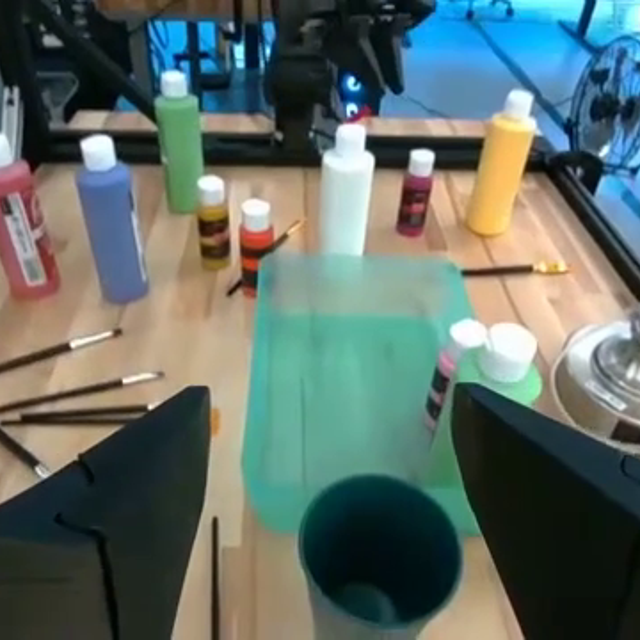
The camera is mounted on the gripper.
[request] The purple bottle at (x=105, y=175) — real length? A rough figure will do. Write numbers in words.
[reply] Seventeen centimetres
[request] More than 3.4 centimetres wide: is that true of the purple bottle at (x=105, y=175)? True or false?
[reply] True
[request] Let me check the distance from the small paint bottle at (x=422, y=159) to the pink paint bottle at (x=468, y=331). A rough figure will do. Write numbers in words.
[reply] Twenty-nine centimetres
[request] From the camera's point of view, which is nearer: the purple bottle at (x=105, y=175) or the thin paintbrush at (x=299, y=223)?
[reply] The purple bottle
